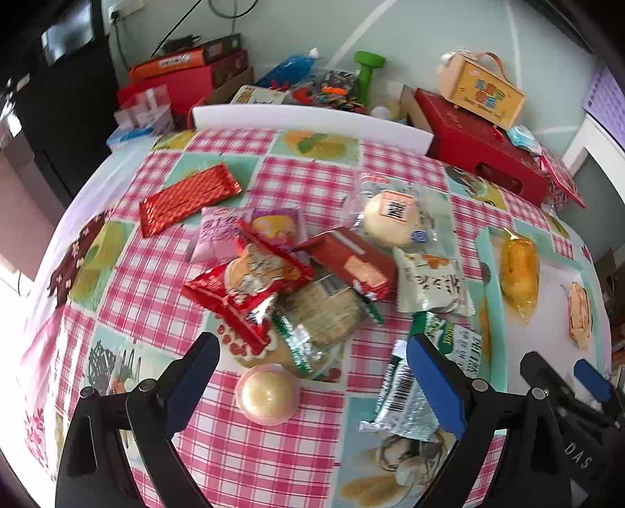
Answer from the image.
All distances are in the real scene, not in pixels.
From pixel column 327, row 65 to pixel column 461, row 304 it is 25 inches.
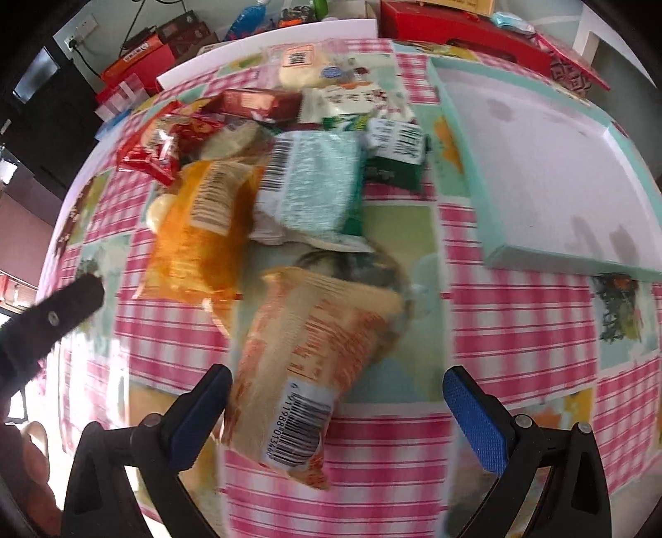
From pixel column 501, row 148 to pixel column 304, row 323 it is 8 inches.
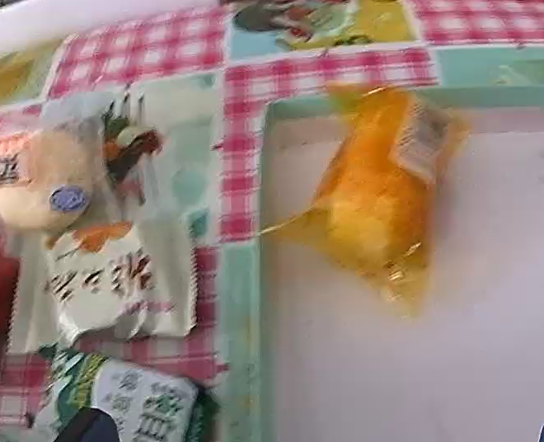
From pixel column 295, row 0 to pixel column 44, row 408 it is 12 inches.
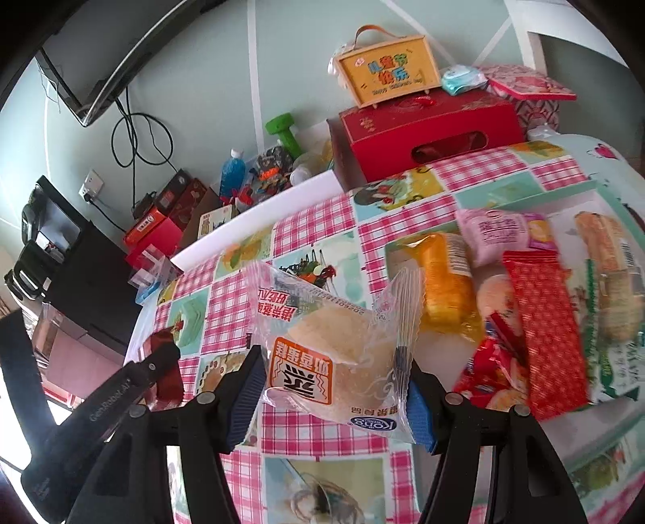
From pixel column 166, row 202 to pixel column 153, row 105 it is 12 inches.
